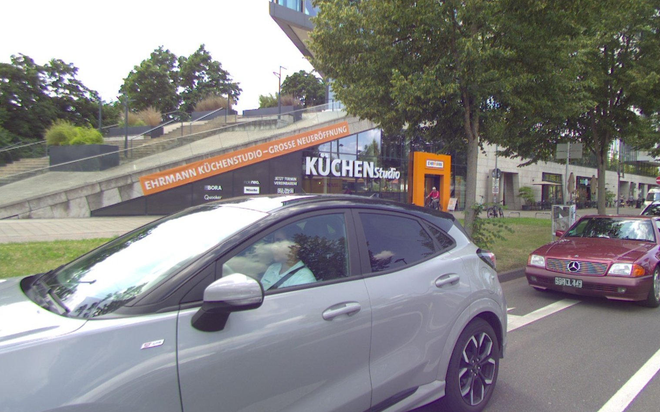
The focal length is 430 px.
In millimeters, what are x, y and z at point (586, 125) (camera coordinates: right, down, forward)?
(10407, -3145, 17227)

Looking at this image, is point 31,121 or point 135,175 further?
point 31,121

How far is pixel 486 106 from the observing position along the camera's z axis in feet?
36.7

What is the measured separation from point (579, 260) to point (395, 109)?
5.17 meters

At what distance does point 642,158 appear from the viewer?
6837cm

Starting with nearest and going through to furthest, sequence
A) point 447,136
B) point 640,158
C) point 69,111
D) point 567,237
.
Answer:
1. point 567,237
2. point 447,136
3. point 69,111
4. point 640,158

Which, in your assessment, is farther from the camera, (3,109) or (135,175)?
(3,109)

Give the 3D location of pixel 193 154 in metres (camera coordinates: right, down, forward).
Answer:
(-6.34, -2.31, 20.34)

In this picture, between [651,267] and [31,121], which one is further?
[31,121]

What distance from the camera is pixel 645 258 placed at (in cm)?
601

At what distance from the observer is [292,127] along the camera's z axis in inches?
958

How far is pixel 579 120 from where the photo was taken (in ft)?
58.3

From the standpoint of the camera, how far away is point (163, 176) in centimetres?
1922

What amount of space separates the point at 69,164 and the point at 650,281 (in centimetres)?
2292

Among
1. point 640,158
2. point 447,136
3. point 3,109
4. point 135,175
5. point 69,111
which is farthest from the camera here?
point 640,158

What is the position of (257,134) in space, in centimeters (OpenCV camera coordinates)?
(-397, -377, 2381)

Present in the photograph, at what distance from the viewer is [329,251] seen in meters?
4.03

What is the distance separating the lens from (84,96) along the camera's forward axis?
146ft

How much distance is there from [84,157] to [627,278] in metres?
18.5

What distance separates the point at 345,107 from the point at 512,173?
3644cm

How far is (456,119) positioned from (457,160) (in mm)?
43973

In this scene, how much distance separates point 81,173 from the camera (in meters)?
20.2

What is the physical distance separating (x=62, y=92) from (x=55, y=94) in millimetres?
797
